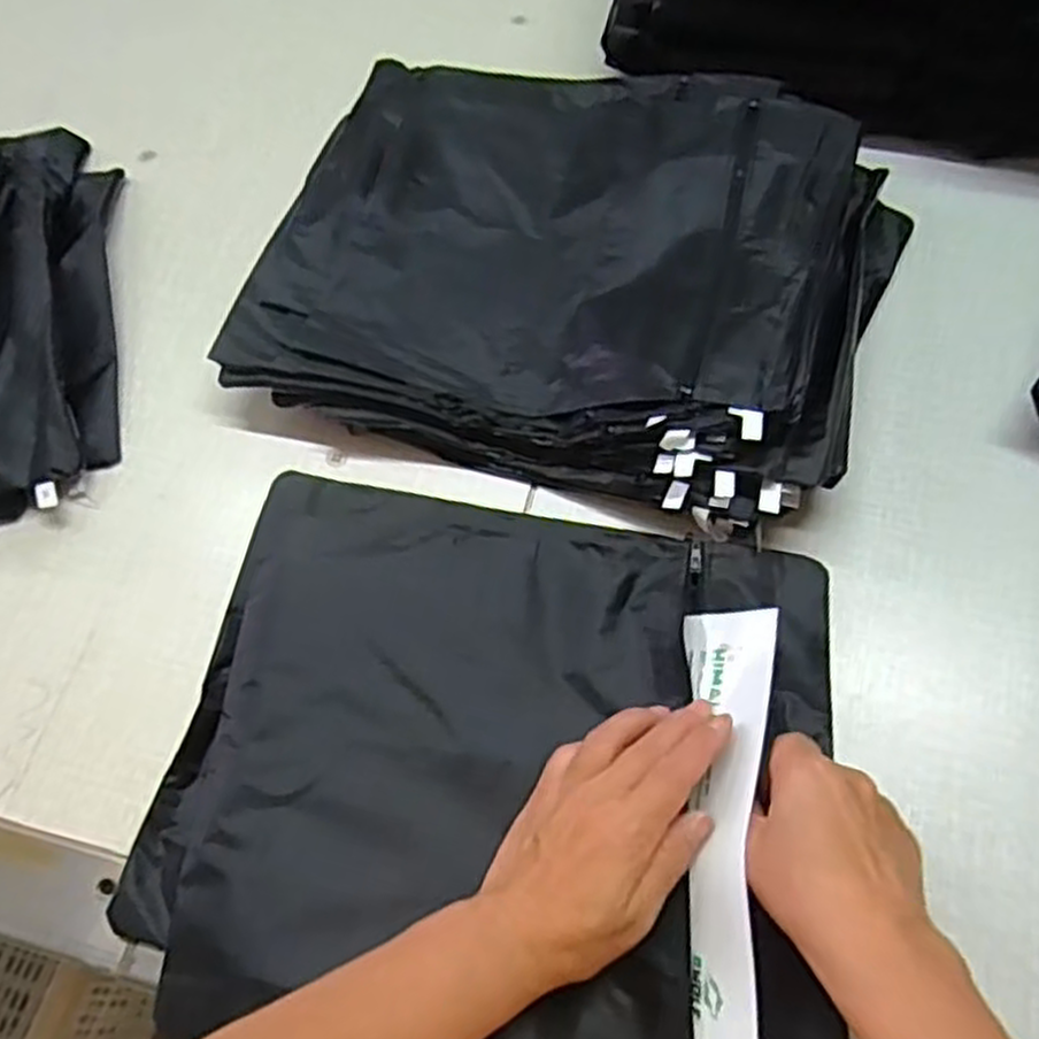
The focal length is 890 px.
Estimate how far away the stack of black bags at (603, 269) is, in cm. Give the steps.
Endpoints: (245, 277), (851, 436)
Physical span ≈ 41.4 cm
Apparent span = √((851 - 245)² + (436 - 277)²) = 627 px
Distance from the camera = focal length · physical span / apparent span = 890 · 41.4 / 627 = 58.8 cm
